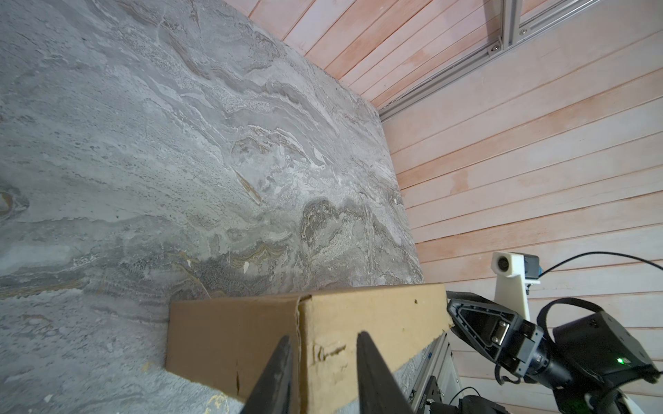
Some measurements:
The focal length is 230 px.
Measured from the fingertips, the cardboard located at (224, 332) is 3 inches away.
